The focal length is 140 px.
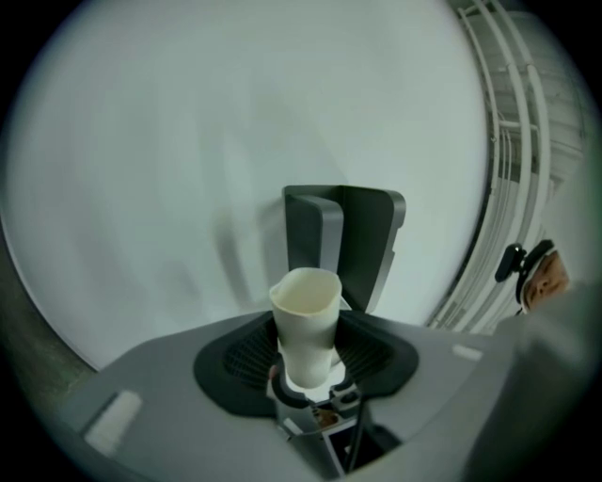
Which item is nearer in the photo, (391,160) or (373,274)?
(373,274)

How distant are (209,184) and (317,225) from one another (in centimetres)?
12.6

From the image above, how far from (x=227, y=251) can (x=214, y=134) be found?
0.136 meters

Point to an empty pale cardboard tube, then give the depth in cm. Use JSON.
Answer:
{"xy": [306, 325], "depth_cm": 7.0}

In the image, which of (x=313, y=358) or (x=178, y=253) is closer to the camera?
(x=313, y=358)

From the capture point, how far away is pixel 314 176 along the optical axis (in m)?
0.161

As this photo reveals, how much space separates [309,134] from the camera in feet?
0.464

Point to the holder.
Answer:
(343,246)

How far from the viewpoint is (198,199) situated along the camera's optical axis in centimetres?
13.4

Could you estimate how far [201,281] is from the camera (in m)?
0.167

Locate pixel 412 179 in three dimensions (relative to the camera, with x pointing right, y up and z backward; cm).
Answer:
(18.4, 10.3, -19.2)

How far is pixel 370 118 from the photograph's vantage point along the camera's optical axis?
0.476 ft

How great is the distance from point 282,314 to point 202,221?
0.141 m

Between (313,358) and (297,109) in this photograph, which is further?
(297,109)

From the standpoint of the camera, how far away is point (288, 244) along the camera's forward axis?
0.181 meters

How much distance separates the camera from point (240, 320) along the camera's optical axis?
0.234 ft

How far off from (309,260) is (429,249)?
31.6 cm

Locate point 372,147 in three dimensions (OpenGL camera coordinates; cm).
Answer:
(9.5, 12.8, -16.1)

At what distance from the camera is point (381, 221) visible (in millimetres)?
127
